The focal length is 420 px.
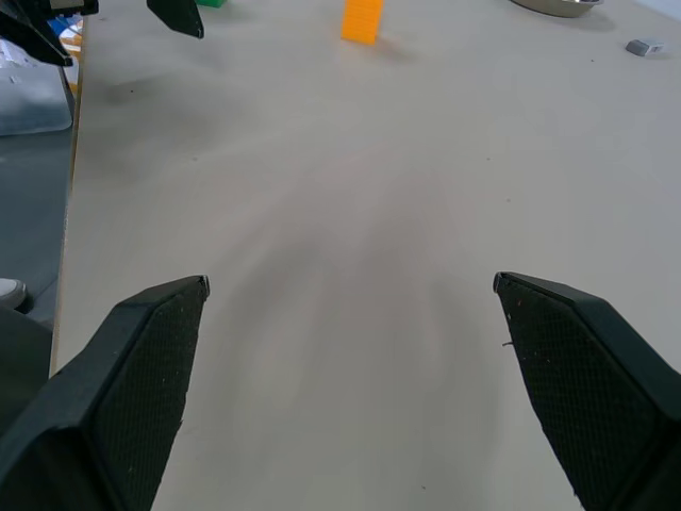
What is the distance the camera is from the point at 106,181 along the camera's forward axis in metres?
0.21

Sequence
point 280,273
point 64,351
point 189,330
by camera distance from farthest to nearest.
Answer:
point 280,273 → point 64,351 → point 189,330

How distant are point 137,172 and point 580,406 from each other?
8.68 inches

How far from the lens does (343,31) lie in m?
0.38

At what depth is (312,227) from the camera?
211mm

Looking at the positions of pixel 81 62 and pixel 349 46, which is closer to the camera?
pixel 81 62

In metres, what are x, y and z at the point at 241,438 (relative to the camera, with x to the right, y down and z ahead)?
(-0.028, 0.056, 0.127)

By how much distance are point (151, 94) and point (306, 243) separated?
0.17 m

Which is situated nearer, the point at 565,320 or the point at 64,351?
the point at 565,320

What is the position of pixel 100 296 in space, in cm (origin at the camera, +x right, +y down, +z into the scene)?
(-9.2, 1.7, 16.5)

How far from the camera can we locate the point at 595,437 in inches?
2.61

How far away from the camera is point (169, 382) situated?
0.252 ft

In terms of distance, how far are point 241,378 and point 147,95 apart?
21.6 cm

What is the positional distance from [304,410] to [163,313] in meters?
0.08

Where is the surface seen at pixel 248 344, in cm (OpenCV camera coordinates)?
(-3.2, 3.4, 15.8)

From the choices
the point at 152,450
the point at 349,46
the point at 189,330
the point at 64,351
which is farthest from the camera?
the point at 349,46

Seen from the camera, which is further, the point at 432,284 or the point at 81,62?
the point at 81,62

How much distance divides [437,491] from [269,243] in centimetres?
12.4

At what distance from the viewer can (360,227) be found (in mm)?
216

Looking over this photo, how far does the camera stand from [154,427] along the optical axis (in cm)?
7.0

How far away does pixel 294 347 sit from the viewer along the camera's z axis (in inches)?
6.34

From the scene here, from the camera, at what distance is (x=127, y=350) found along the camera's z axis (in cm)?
6.4
